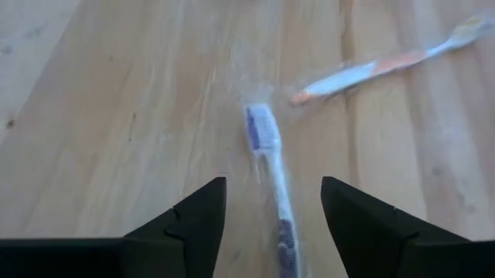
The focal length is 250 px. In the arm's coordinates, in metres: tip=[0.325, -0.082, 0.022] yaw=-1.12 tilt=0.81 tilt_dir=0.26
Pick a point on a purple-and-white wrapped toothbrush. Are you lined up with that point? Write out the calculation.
Purple-and-white wrapped toothbrush: pixel (270, 167)
Going straight down, the gripper lands at: (258, 199)
Offset right in the picture ~ 0.007 m
Offset up in the picture ~ 0.019 m
Picture right, in the arm's axes = (cos(yaw), sin(yaw)) = (cos(-1.12), sin(-1.12)) = (0.436, -0.900)
Picture up, in the arm's axes = (-sin(yaw), cos(yaw)) = (0.900, 0.436)
Move = offset right * picture right + offset up * picture up = 0.007 * (0.436, -0.900) + 0.019 * (0.900, 0.436) = (0.020, 0.002) m
Goal = tip + move = (0.325, -0.082) + (0.020, 0.002) = (0.345, -0.080) m
Length of the move = sqrt(0.020**2 + 0.002**2) = 0.02010 m
Lined up (within 0.02 m)? 0.02010 >= 0.02, so no
